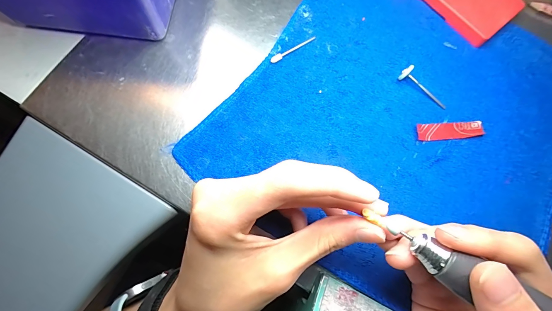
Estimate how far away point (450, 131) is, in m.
0.226
